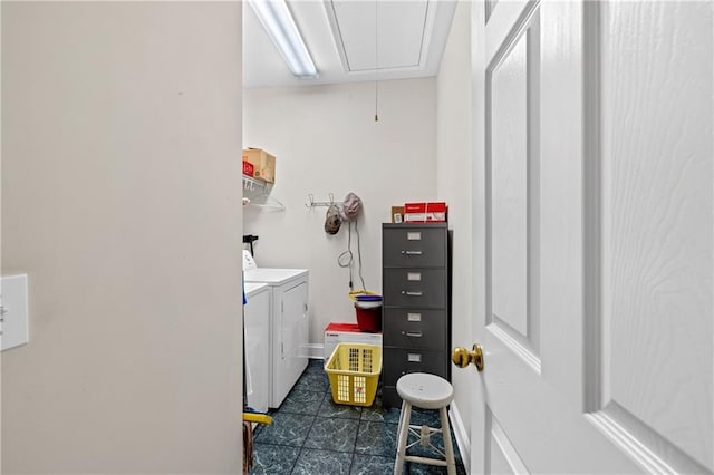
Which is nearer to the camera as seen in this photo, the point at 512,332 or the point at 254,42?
the point at 512,332

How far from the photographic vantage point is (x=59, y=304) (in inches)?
19.1

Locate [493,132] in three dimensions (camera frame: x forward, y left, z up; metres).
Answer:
(0.73, -0.32, 0.25)

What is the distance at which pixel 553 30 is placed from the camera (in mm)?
484

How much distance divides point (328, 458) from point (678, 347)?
1.88 m

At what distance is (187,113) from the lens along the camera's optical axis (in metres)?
0.78

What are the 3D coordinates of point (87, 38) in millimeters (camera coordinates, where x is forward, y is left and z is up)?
(519, 447, 330)

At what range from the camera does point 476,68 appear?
2.75 feet

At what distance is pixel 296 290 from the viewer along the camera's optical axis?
2.64 m

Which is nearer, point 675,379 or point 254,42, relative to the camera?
point 675,379

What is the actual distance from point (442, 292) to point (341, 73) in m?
2.22

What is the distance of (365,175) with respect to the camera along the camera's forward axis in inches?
124

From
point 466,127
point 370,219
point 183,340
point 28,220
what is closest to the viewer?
point 28,220

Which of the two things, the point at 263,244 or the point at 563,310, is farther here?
the point at 263,244

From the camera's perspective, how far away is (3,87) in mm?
409

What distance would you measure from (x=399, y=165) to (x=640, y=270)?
288cm

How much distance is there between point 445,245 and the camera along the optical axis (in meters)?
2.20

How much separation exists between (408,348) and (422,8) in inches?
93.0

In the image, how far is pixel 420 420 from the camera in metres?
2.10

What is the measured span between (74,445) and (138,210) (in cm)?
41

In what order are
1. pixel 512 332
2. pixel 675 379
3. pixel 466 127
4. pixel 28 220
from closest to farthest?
1. pixel 675 379
2. pixel 28 220
3. pixel 512 332
4. pixel 466 127

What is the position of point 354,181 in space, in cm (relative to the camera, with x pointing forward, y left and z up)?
(317, 3, 57)

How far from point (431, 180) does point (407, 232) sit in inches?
41.1
